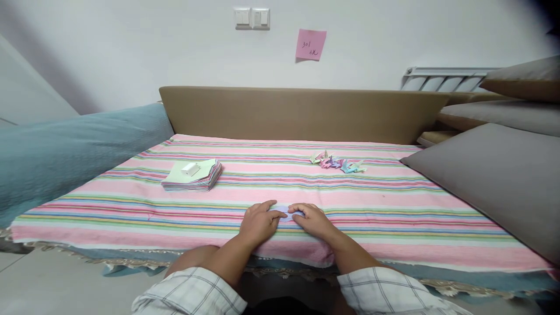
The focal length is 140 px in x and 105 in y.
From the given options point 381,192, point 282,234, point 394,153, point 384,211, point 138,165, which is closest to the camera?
point 282,234

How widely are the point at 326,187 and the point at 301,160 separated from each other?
0.214 m

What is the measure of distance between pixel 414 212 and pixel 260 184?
0.452 metres

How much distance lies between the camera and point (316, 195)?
441 millimetres

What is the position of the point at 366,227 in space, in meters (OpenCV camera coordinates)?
(0.226, 0.226, 0.346)

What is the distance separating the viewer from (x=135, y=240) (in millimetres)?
339

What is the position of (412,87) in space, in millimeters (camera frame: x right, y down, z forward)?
(802, -544, 812)

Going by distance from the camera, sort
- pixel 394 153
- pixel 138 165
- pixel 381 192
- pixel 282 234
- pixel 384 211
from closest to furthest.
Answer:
pixel 282 234 → pixel 384 211 → pixel 381 192 → pixel 138 165 → pixel 394 153

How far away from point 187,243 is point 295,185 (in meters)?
0.347

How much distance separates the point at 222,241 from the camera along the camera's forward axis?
1.071 ft

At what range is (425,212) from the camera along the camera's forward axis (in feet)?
1.284

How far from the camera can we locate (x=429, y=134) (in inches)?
28.64

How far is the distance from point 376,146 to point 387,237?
695 millimetres

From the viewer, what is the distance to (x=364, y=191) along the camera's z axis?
1.466 ft

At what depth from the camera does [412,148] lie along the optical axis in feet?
2.639

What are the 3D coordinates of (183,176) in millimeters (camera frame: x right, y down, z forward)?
(-285, 75, 437)

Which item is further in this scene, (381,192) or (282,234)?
(381,192)

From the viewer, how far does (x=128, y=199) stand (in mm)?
411

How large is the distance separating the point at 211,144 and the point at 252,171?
1.161 feet

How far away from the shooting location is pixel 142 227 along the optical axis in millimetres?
339

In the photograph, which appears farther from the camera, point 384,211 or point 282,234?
point 384,211

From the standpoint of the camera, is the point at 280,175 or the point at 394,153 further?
the point at 394,153

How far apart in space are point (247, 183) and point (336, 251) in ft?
1.070
